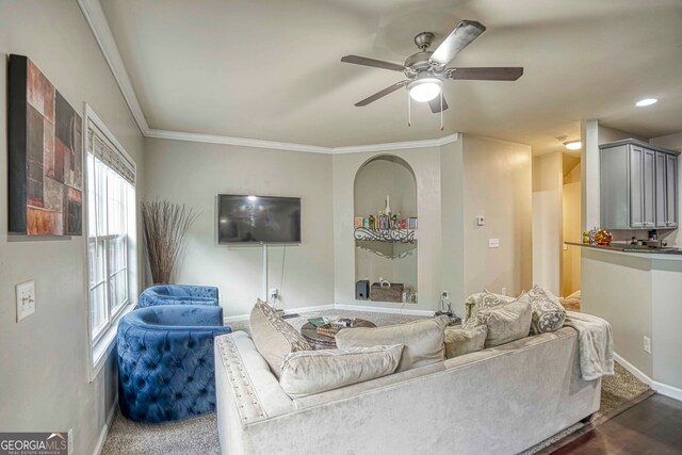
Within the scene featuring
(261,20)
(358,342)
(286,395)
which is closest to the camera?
(286,395)

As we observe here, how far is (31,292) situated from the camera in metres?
1.21

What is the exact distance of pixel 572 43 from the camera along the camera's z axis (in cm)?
236

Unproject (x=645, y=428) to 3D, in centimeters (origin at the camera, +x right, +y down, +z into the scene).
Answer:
(200, 132, 221)

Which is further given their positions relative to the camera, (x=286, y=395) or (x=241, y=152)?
(x=241, y=152)

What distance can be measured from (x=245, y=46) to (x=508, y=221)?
4289 millimetres

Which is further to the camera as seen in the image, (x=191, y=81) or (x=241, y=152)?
(x=241, y=152)

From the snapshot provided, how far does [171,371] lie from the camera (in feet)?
7.23

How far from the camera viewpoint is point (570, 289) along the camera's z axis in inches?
252

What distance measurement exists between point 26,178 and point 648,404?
12.8 feet

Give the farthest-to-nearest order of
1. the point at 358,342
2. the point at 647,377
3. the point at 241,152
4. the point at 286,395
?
the point at 241,152
the point at 647,377
the point at 358,342
the point at 286,395

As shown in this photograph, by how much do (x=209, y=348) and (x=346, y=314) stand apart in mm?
2992

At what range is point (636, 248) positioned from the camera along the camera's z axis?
2973 millimetres

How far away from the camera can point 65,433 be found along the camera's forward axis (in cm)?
146

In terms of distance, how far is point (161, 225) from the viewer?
4.08m

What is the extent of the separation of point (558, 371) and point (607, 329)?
0.54 m

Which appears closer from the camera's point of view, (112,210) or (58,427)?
(58,427)

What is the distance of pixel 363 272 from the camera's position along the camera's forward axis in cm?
548

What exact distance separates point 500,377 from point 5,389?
6.56 feet

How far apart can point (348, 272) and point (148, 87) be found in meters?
3.54

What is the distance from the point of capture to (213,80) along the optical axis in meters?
2.86

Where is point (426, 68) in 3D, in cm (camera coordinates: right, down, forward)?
(57, -106, 224)

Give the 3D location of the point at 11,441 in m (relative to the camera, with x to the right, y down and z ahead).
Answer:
(-1.05, 0.68, 1.07)
